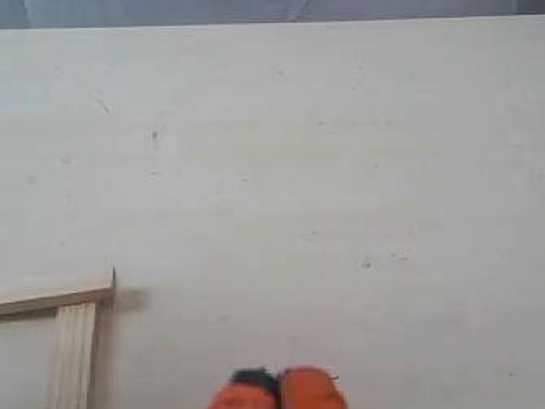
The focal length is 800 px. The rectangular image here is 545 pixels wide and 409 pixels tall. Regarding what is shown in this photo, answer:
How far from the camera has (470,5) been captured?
78.6 cm

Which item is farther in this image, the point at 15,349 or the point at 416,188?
the point at 416,188

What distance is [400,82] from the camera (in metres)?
0.582

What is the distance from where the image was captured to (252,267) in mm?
418

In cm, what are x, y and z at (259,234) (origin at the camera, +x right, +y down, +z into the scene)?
(-0.7, 1.7, 44.1)

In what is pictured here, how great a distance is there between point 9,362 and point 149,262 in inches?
3.48

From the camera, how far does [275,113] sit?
55.0 cm

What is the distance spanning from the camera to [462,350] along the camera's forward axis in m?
0.365

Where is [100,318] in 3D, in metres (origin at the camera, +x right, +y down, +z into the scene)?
(-0.083, 0.055, 0.391)

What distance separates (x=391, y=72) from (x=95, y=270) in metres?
0.293

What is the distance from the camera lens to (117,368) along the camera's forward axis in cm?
36.3

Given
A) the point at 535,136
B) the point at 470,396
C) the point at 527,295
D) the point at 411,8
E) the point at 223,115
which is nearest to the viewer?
the point at 470,396

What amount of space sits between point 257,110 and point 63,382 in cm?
26.4

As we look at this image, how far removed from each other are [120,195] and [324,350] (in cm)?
17.3

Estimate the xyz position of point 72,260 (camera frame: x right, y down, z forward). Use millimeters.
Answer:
(-106, 30, 429)

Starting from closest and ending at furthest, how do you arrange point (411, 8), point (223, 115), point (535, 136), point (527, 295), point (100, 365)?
point (100, 365), point (527, 295), point (535, 136), point (223, 115), point (411, 8)

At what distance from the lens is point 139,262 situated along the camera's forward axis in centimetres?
42.5

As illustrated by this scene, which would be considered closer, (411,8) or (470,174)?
(470,174)

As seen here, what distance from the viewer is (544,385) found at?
34.7 cm

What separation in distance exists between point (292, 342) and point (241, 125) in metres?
0.206

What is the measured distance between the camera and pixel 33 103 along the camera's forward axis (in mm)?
573

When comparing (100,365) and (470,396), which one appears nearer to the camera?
(470,396)

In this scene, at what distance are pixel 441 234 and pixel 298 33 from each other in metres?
0.280
